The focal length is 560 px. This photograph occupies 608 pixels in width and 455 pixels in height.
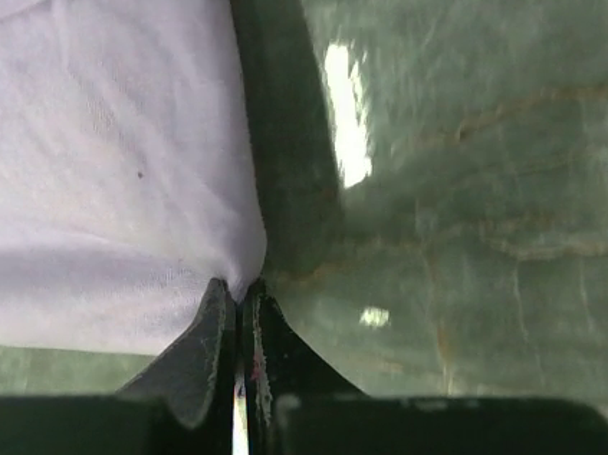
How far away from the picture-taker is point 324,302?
0.155 m

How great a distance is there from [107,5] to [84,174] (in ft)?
0.161

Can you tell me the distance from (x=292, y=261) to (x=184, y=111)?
50mm

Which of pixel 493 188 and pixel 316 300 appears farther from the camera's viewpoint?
pixel 316 300

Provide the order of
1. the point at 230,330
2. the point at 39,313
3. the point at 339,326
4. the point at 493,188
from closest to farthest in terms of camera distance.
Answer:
the point at 230,330, the point at 493,188, the point at 339,326, the point at 39,313

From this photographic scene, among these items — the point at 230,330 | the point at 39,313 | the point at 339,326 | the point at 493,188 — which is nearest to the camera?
the point at 230,330

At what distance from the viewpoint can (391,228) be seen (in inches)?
5.53

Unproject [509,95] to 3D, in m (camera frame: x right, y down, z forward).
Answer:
(0.042, -0.028, 0.120)

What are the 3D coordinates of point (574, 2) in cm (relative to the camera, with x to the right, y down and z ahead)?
(5.1, -4.3, 11.0)

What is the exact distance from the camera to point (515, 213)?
12.8 centimetres

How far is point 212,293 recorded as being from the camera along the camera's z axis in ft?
0.423

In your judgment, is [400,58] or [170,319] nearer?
[400,58]

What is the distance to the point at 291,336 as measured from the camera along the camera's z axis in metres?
0.103

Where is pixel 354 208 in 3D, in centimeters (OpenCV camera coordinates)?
(1.2, -0.5, 14.2)

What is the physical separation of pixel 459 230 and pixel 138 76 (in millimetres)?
89

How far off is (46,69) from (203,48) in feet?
0.179

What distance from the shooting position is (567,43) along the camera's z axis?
4.45 inches

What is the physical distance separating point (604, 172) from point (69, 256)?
152 millimetres

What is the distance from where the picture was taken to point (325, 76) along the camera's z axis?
0.134m

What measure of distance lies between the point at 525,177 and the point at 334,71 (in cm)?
4.8

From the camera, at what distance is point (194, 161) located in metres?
0.143

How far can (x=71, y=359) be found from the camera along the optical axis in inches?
8.26

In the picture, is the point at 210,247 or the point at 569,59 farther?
the point at 210,247
